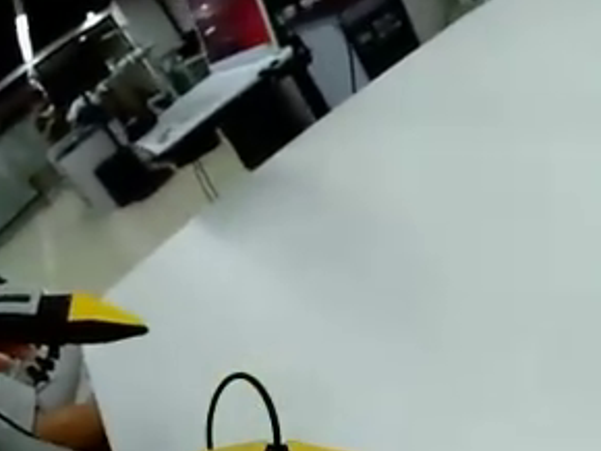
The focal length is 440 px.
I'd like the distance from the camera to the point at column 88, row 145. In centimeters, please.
340.2 centimeters
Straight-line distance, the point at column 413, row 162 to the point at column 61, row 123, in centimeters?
414.7 centimeters
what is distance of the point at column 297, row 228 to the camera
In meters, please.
0.432 meters
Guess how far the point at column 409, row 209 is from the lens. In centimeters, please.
36.6 centimeters
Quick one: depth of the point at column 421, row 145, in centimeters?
44.8 centimeters
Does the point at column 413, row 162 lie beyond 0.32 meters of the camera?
yes
